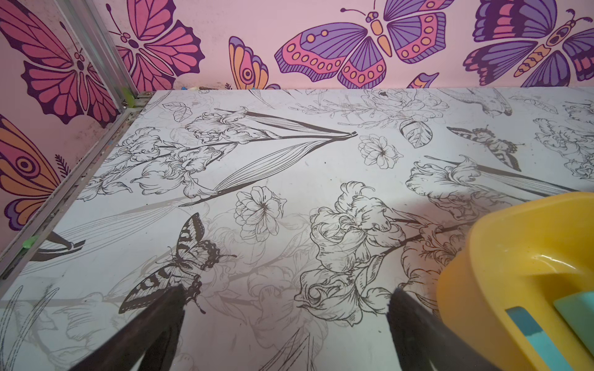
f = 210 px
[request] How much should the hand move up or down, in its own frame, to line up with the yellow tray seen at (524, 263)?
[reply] The TCP, moving up or down in the gripper's own frame to center on the yellow tray seen at (524, 263), needs to go 53 mm down.
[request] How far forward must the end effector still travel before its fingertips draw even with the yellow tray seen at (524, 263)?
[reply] Around 70 mm forward.
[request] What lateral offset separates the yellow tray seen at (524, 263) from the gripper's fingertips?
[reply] Roughly 204 mm right for the yellow tray seen at (524, 263).
